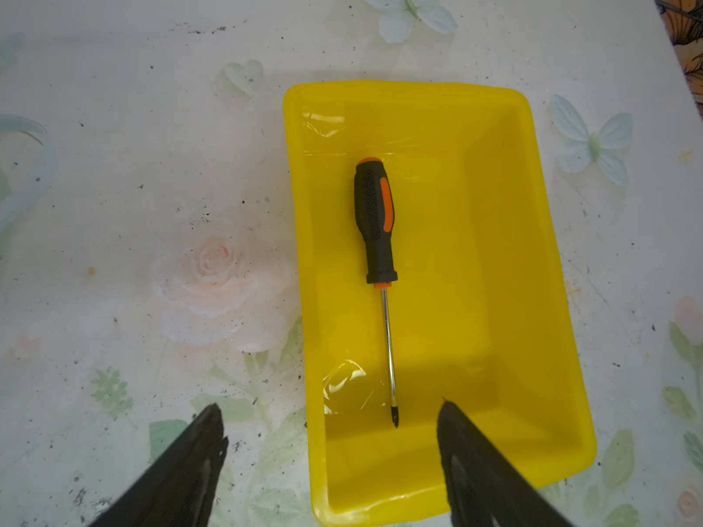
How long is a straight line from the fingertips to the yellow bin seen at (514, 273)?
21.2 cm
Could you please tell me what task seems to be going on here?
The gripper seems to be either about to pick up a screwdriver from a yellow tray or to have just placed it there.
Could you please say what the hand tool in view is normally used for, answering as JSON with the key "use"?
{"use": "tightening and loosening screws"}
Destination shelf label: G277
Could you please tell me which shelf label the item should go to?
The item should go to the shelf labelled G277.
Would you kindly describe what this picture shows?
A black and orange screwdriver lies in a yellow plastic tray on a pale surface decorated with flowers and butterflies, with two dark gripper fingers at the bottom edge.
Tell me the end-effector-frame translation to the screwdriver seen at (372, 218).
right 3.5 cm / up 0.3 cm / forward 16.8 cm
